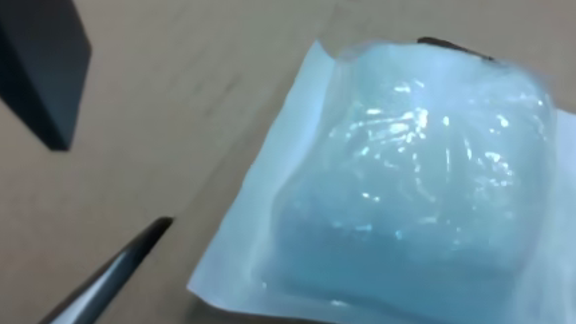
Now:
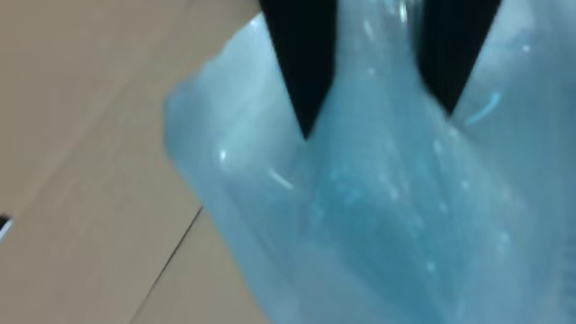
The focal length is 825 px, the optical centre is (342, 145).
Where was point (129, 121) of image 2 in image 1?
out of view
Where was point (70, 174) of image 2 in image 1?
out of view
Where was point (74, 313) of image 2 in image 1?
out of view
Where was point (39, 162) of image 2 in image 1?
out of view
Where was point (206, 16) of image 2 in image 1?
out of view
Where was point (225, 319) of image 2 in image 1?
out of view
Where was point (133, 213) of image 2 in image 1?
out of view
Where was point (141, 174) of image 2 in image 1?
out of view
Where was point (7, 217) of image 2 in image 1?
out of view
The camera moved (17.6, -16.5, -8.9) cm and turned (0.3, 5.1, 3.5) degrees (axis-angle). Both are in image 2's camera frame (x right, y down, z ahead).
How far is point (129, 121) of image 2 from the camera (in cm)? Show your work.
In image 1: out of view, so can't triangulate
Depth by eye ≈ 43.6 cm
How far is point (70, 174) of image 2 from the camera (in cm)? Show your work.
In image 1: out of view, so can't triangulate
Depth by eye ≈ 41.2 cm
